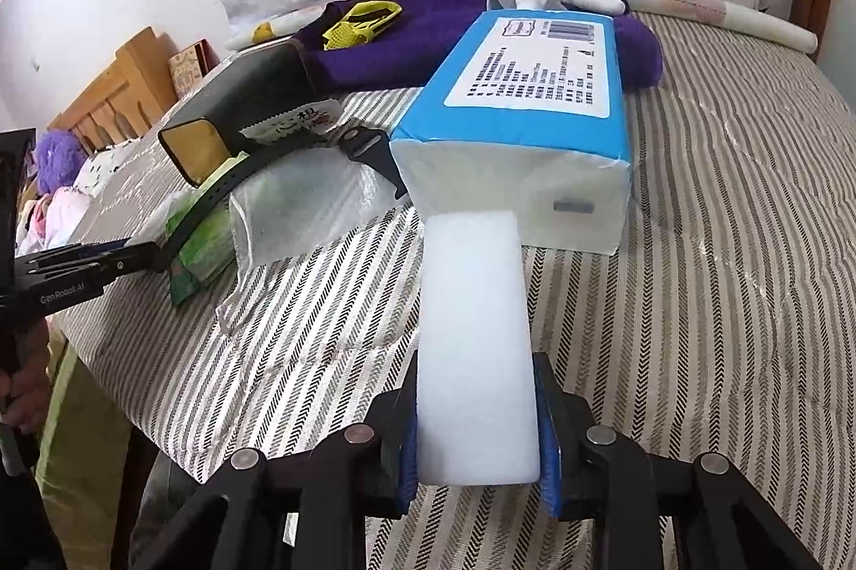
Teleop here, how wide is the white foam block seen at (477, 415) so I can set the jaws, in metres? Use a full sentence.

For the white foam block seen at (477, 415), the width is 0.028m.

Depth comparison between the purple towel seen at (405, 55) and the blue tissue pack: which is farther? Use a full sentence.

Between the purple towel seen at (405, 55) and the blue tissue pack, the object deeper in the scene is the purple towel.

Estimate the true distance between the blue tissue pack seen at (519, 123) and the white foam block seen at (477, 415). Answer in metres. Use a full sentence.

The blue tissue pack seen at (519, 123) and the white foam block seen at (477, 415) sit about 0.097m from each other.

Could you estimate how far the white foam block seen at (477, 415) is from the camera, in metres? Use a full sentence.

In this image, the depth of the white foam block seen at (477, 415) is roughly 0.086m.

